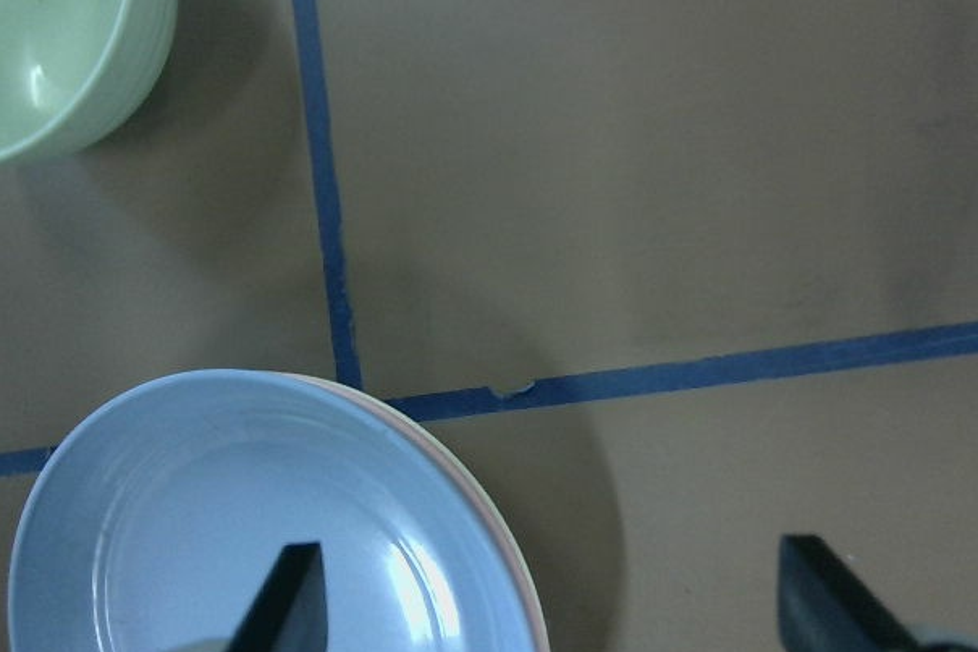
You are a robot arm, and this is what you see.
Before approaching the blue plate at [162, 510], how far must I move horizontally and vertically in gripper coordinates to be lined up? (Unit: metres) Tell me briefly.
You'd move 0.141 meters to the left and 0.042 meters down.
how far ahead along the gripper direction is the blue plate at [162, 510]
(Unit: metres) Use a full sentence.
Only counting the approach direction, the blue plate is forward of the fingertip plane by 0.129 meters.
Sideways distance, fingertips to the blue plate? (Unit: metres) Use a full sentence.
With respect to the gripper tips, the lateral displacement of the blue plate is 0.141 meters to the left.
